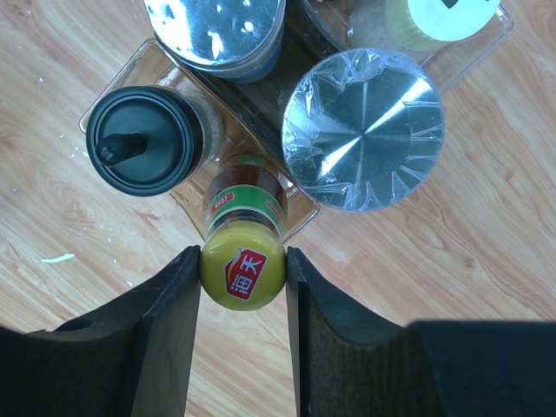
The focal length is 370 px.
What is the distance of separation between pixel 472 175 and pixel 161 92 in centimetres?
26.3

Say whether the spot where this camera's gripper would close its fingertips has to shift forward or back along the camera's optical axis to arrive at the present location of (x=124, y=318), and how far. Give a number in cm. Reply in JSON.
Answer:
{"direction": "back", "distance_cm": 7.2}

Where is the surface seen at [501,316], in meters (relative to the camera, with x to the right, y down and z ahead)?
(0.211, 0.102, 0.362)

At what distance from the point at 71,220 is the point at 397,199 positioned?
293mm

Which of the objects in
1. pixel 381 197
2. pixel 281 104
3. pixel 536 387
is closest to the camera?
pixel 536 387

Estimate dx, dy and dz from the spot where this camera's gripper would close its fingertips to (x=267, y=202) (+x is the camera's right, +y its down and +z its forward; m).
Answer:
(0.008, -0.021, 0.026)

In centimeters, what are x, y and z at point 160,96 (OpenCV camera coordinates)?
(-6.3, -6.0, 19.6)

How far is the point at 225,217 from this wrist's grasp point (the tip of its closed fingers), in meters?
0.018

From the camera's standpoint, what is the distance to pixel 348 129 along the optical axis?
15.7 cm

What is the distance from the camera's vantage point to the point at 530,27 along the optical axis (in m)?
0.292

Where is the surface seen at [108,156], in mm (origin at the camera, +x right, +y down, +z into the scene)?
(-77, -24, 166)

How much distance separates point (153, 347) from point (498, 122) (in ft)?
1.077

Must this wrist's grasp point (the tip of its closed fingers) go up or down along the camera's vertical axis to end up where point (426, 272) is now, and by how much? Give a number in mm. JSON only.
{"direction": "down", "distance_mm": 40}

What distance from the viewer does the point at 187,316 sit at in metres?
0.111

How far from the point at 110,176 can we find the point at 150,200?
0.397 feet

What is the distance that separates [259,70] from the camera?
22.4 cm

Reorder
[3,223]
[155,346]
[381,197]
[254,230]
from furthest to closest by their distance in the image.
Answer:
[3,223] > [381,197] > [254,230] > [155,346]

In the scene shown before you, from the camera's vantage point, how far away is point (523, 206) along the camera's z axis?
33.2 cm

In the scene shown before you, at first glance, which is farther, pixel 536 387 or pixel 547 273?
pixel 547 273

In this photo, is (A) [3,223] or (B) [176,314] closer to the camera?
(B) [176,314]

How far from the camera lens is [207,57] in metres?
0.151

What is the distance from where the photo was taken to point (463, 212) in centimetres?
33.3

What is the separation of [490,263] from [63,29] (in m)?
0.416

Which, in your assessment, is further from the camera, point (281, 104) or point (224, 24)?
point (281, 104)

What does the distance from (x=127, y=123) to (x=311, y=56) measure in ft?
0.534

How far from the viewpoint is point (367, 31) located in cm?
24.9

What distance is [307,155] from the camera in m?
0.160
